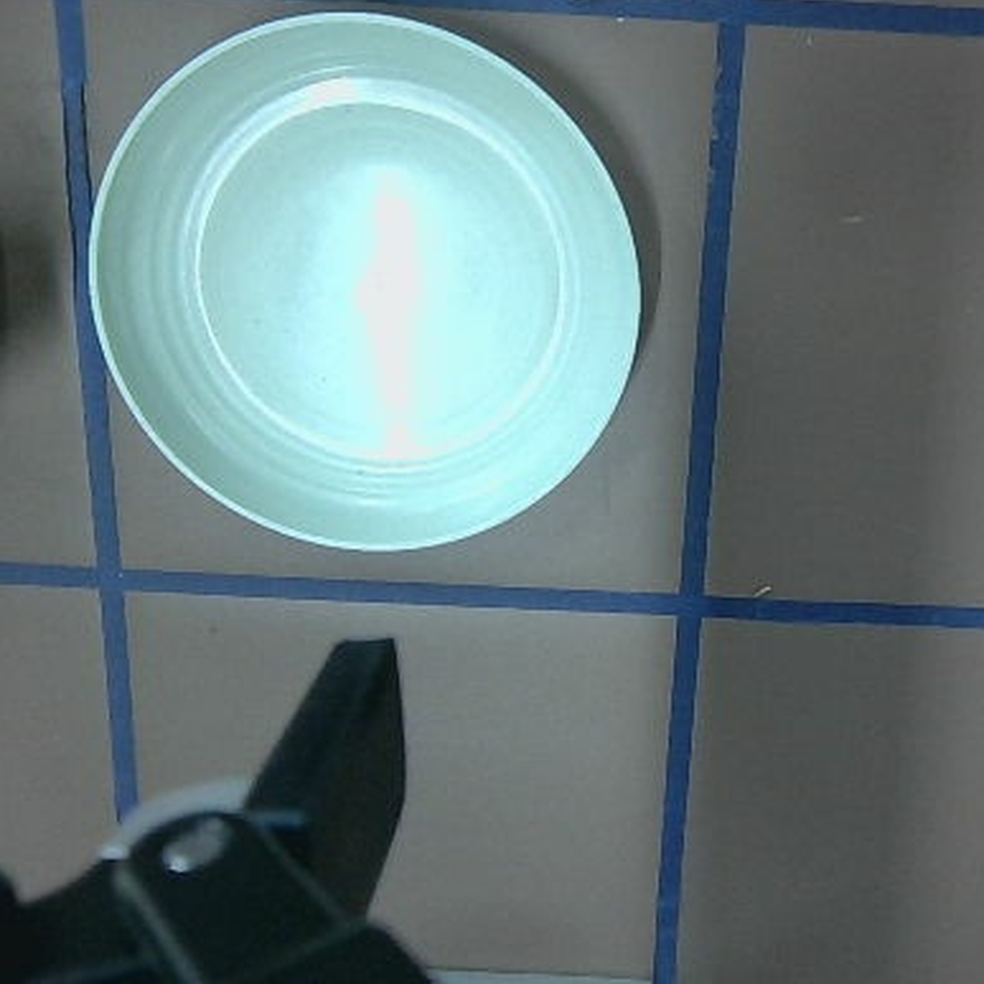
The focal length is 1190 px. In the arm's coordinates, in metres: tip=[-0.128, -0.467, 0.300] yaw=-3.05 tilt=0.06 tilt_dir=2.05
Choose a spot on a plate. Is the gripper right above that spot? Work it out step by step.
Plate: at (364, 273)
Spot straight below the gripper: (699, 262)
Offset right in the image ≈ -0.127 m
Offset up in the image ≈ 0.000 m
Image right, in the arm's axes = (cos(yaw), sin(yaw)) = (cos(-3.05), sin(-3.05)) = (-0.996, -0.091)
Image up, in the arm's axes = (-sin(yaw), cos(yaw)) = (0.091, -0.996)
Move = offset right * image right + offset up * image up = -0.127 * (-0.996, -0.091) + 0.000 * (0.091, -0.996) = (0.126, 0.012) m
Goal = tip + move = (-0.128, -0.467) + (0.126, 0.012) = (-0.002, -0.455) m
Length of the move = sqrt(0.126^2 + 0.012^2) = 0.127 m
Lined up (within 0.02 m)? 0.127 >= 0.02, so no
